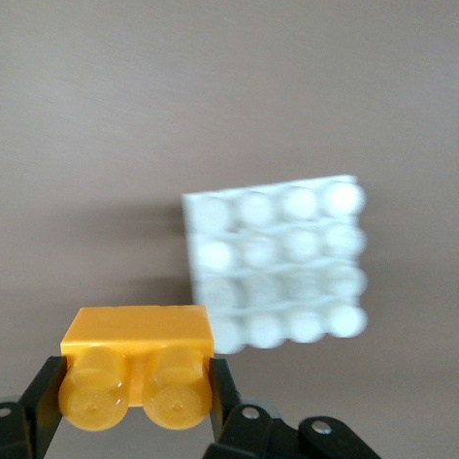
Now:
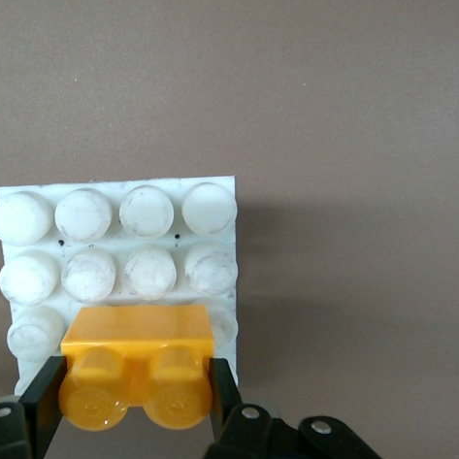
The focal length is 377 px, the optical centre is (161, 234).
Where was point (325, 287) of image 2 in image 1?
[421, 242]
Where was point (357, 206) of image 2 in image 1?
[444, 180]
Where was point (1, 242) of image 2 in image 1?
[193, 224]
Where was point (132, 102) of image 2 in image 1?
[287, 119]
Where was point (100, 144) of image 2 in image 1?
[264, 150]
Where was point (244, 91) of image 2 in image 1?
[364, 105]
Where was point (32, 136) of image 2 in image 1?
[218, 148]
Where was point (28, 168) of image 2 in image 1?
[215, 170]
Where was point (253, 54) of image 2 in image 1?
[371, 79]
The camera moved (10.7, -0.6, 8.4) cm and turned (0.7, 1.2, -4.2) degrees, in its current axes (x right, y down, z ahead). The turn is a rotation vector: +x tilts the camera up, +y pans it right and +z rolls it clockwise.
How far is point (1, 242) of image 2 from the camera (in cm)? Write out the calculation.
Same point in image 1: (193, 224)
Lens distortion: small
With the camera's turn undone = (193, 224) rotated by (-0.7, -1.2, 4.2) degrees = (186, 231)
Shift in x = 186 - 1 = 185 px
Pixels from centre = 186 - 161 = 25 px
Depth = (focal length × move right - pixels from centre × move ahead) / shift = (377 × 10.7 - 25 × 8.4) / 185 = (4033.9 - 210) / 185 = 3823.9 / 185 = 20.7 cm
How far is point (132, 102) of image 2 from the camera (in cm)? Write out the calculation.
Same point in image 1: (287, 119)
Lens distortion: small
With the camera's turn undone = (287, 119) rotated by (-0.7, -1.2, 4.2) degrees = (286, 134)
Shift in x = 286 - 132 = 154 px
Pixels from centre = 286 - 161 = 125 px
Depth = (focal length × move right - pixels from centre × move ahead) / shift = (377 × 10.7 - 125 × 8.4) / 154 = (4033.9 - 1050) / 154 = 2983.9 / 154 = 19.4 cm
